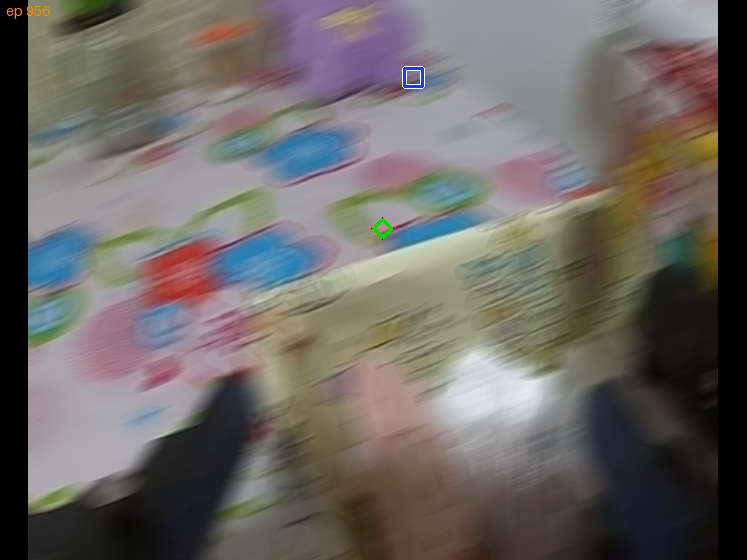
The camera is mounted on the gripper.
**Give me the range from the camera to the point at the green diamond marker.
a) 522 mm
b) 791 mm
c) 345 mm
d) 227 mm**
c)

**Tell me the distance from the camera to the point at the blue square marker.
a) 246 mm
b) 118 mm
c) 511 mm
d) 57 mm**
c)

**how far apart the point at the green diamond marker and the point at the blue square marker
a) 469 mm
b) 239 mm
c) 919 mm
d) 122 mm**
b)

